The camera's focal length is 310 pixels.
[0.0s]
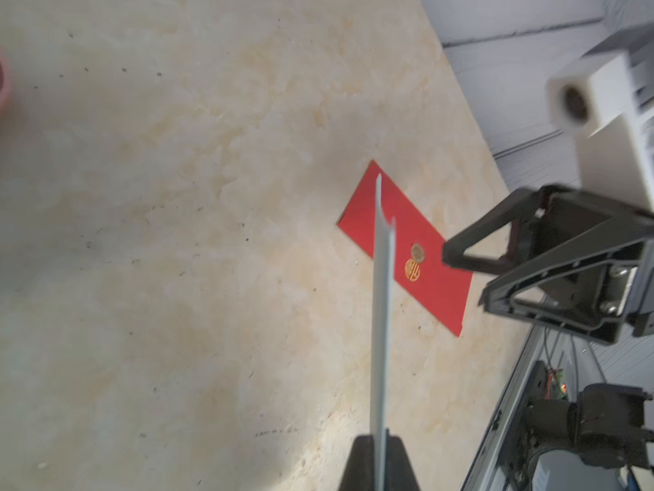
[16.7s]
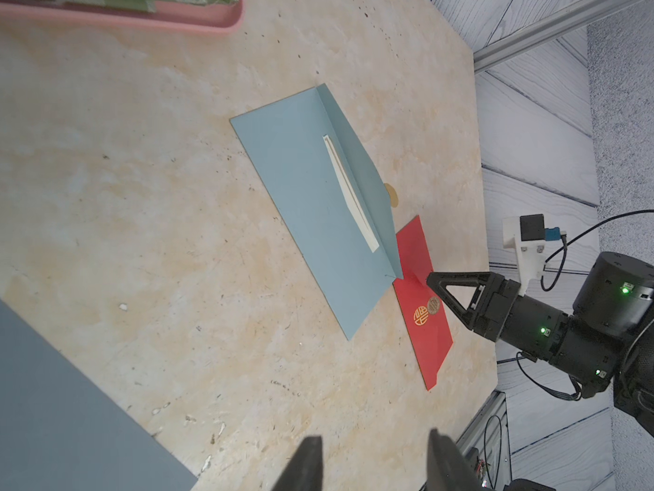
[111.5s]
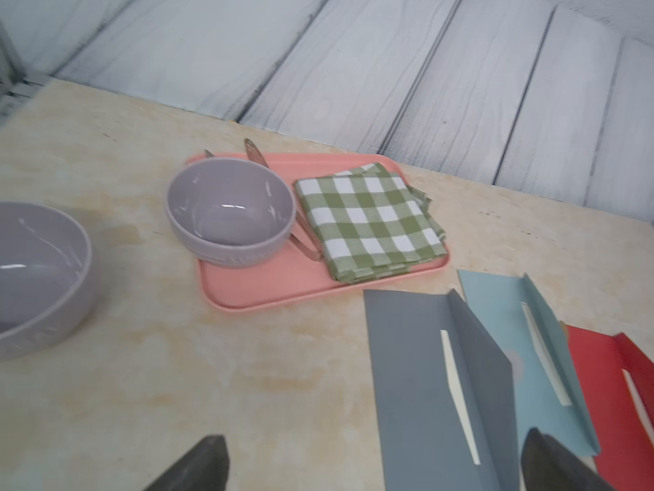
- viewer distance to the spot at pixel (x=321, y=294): 13.0 inches
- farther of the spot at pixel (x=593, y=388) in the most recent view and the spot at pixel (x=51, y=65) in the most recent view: the spot at pixel (x=51, y=65) in the most recent view
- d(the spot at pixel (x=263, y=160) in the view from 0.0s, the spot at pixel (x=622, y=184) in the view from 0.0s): 10.8 inches
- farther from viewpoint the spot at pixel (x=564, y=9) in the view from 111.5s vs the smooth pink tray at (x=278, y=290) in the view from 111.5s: the spot at pixel (x=564, y=9) in the view from 111.5s
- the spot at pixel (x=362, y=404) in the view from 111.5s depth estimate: 11.0 inches
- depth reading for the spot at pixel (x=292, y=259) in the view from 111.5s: 14.0 inches
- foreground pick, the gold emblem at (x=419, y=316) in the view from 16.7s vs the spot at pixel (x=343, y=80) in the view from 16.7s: the spot at pixel (x=343, y=80) in the view from 16.7s
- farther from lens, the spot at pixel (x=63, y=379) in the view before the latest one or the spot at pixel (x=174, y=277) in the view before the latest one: the spot at pixel (x=174, y=277) in the view before the latest one
